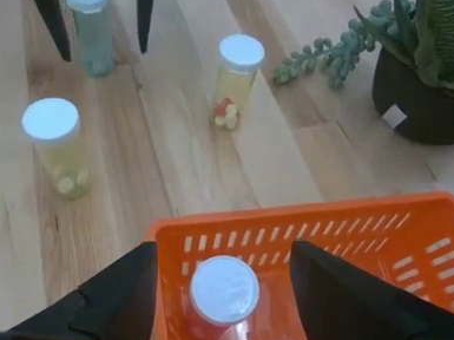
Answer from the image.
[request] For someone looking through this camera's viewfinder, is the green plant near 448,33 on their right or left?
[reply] right
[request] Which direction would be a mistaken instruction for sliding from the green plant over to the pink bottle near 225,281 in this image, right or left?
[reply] right
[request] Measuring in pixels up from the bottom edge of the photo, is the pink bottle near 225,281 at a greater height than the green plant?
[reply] no
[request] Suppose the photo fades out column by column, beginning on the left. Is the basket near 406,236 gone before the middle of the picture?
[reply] no
